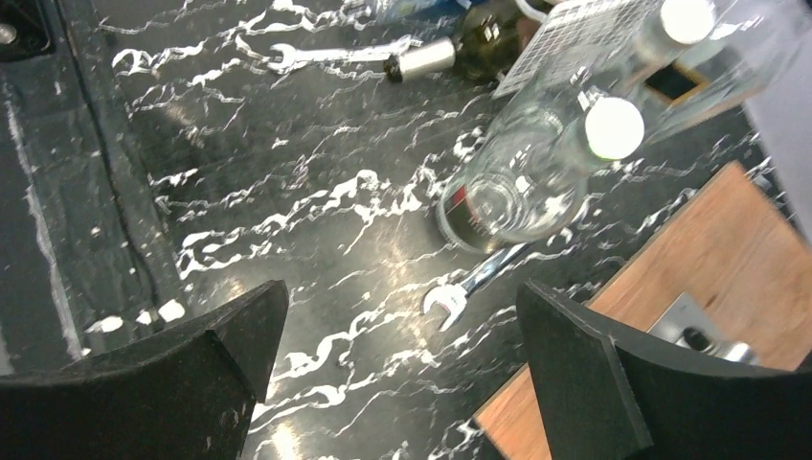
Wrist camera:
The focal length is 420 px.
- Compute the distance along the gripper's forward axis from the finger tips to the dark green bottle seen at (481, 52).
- about 13.1 inches
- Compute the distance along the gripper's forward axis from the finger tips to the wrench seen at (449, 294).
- about 5.9 inches
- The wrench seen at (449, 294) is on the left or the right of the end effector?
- right
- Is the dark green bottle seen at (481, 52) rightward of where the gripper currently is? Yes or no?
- yes
